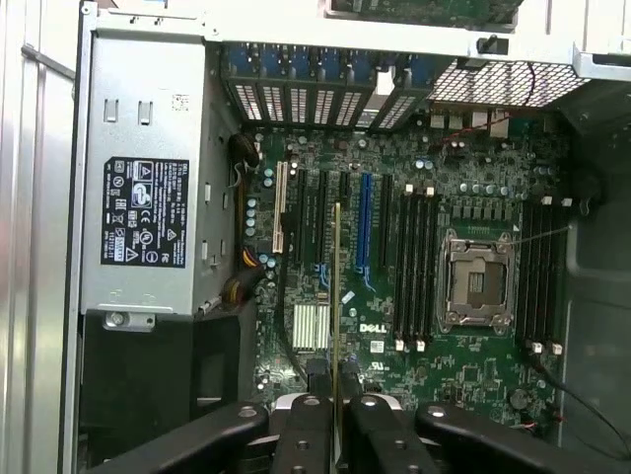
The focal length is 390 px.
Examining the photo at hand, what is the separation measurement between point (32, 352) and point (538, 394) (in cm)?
51.1

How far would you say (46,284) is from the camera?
1.254 feet

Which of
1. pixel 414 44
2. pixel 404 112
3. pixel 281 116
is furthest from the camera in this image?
pixel 281 116

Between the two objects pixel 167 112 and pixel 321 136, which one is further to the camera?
pixel 321 136

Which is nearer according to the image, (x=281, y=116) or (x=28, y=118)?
(x=281, y=116)

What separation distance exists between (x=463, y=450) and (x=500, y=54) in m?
0.230

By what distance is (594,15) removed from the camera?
1.333 feet

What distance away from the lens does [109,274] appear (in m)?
0.230

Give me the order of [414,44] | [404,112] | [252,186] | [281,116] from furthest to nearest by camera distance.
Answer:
[252,186]
[281,116]
[404,112]
[414,44]

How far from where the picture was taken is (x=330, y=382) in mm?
130

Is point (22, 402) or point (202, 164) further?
point (22, 402)

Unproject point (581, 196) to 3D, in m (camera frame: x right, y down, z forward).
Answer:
(0.260, -0.045, 0.375)

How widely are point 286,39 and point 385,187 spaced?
0.183 m

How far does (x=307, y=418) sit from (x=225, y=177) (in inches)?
9.76

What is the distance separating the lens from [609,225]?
13.61 inches

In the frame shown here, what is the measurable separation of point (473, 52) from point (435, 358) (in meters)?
0.279

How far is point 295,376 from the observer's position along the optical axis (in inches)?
15.01

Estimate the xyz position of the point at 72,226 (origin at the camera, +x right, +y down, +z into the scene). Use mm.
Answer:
(-143, -9, 227)

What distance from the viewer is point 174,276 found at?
23.3cm

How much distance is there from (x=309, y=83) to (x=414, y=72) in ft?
0.242

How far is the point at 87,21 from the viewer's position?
224mm

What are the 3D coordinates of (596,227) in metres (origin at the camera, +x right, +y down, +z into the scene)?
(0.264, -0.013, 0.359)

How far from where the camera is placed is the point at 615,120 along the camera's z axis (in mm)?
303
